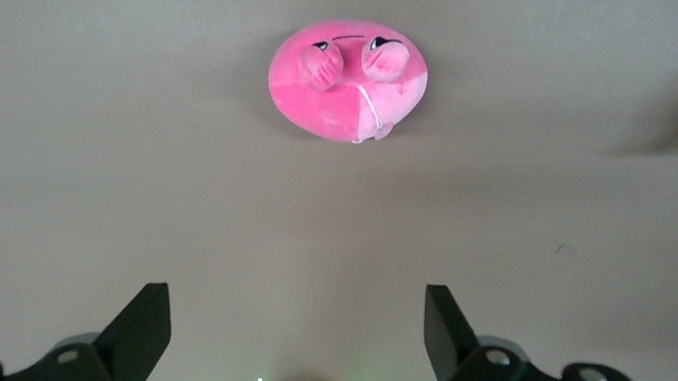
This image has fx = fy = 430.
From the viewpoint of this photo, the plush is 46cm away.
In the camera picture, the vertical way to aim at the plush is up.
The side of the gripper that the plush is on is the right.
